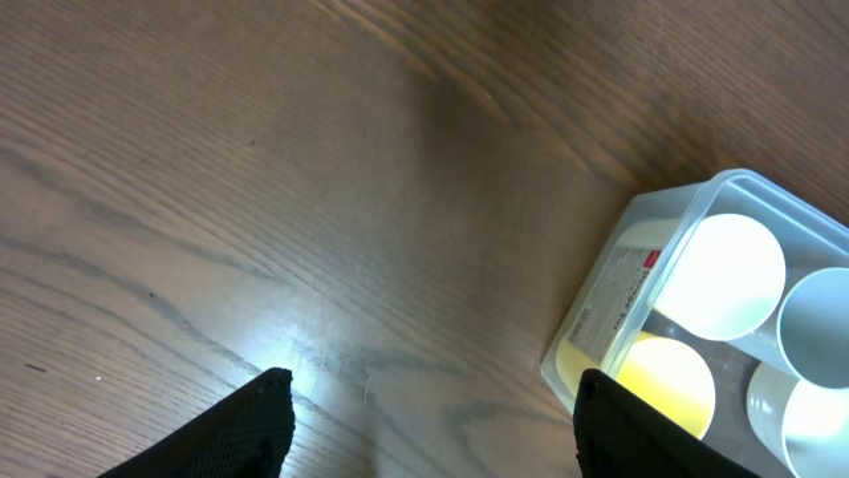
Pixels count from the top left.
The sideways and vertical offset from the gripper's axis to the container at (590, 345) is 4.1 inches right and 4.3 inches down.
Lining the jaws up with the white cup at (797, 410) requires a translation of 10.9 inches right and 7.2 inches down.
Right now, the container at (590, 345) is 8.2 inches from the gripper tips.
